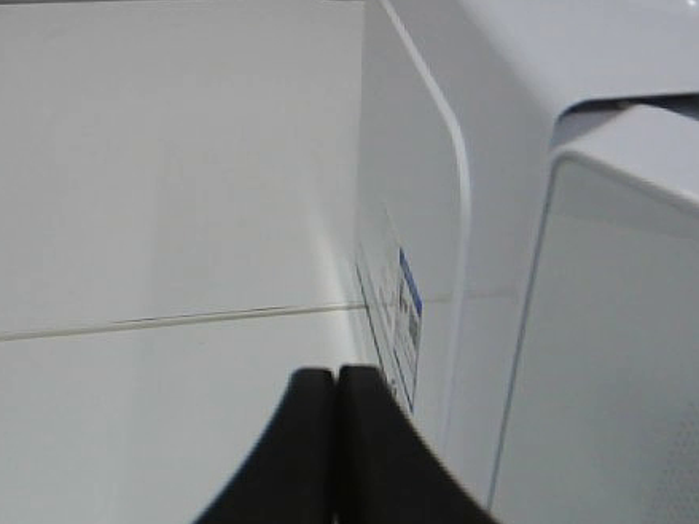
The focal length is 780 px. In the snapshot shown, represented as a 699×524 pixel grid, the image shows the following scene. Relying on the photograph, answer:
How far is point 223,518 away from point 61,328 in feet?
1.416

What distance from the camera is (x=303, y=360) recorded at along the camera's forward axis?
1.504 ft

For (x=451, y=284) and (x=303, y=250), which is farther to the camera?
(x=303, y=250)

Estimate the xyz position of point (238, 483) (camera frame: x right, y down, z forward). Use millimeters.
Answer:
(-12, 24, 86)

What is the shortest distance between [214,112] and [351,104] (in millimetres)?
125

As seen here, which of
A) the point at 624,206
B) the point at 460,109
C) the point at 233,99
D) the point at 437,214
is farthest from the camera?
the point at 233,99

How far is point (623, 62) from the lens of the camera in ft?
0.621

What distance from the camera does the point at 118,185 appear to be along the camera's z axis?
0.604m

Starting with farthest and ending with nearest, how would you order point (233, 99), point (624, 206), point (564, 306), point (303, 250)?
1. point (233, 99)
2. point (303, 250)
3. point (564, 306)
4. point (624, 206)

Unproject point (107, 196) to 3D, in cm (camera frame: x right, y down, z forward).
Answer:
(-18.4, -5.0, 59.2)

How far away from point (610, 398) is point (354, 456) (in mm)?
109

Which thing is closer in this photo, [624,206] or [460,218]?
[624,206]

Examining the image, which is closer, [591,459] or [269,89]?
[591,459]

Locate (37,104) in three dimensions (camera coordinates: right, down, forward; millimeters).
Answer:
(-284, -143, 705)

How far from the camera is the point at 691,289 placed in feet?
0.508

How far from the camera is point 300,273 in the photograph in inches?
20.60

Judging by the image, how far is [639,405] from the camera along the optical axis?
178 millimetres

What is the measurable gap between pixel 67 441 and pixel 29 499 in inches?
1.39

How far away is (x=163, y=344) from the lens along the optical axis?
0.468m

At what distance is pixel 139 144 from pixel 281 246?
19.0 cm

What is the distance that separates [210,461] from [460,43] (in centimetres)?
25.3

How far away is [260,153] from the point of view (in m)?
0.644

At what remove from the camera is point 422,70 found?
289 millimetres
